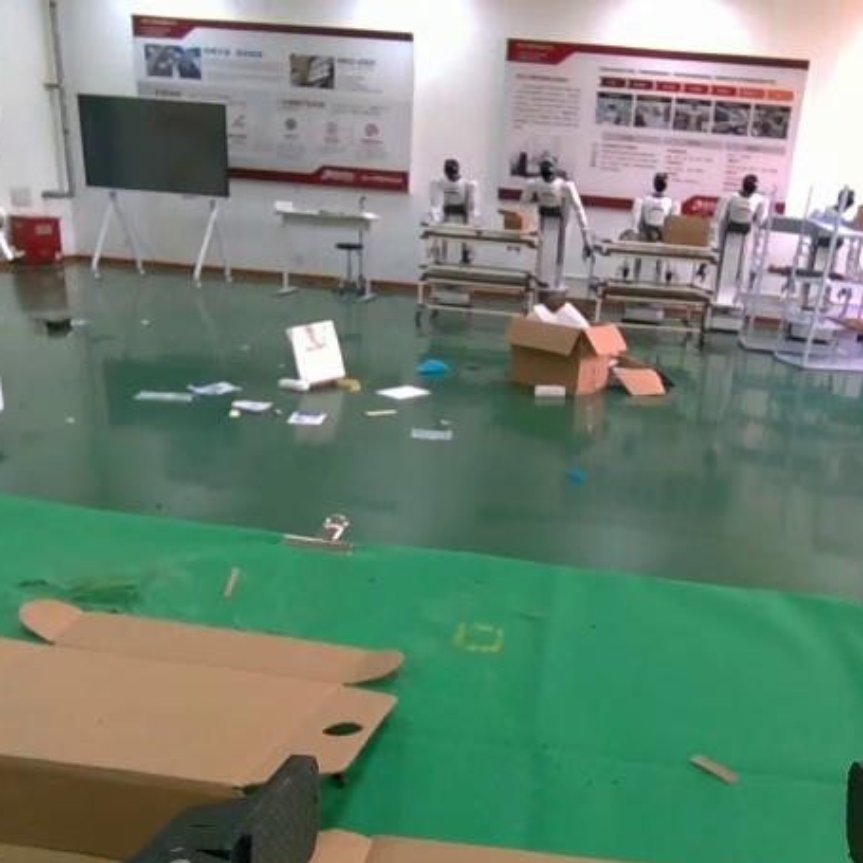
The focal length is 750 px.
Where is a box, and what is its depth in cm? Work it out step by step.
Pixel: (549, 351)
Endpoints: (510, 352), (609, 361)
Size in the image = sqrt((609 - 510)**2 + (361 - 352)**2) = 99 px
True size ~ 52.7 cm
Distance from the camera = focal length * true size / size in the image = 750 * 52.7 / 99 = 399.2 cm
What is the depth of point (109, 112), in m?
5.321
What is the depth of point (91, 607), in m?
0.621
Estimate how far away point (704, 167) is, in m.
4.489
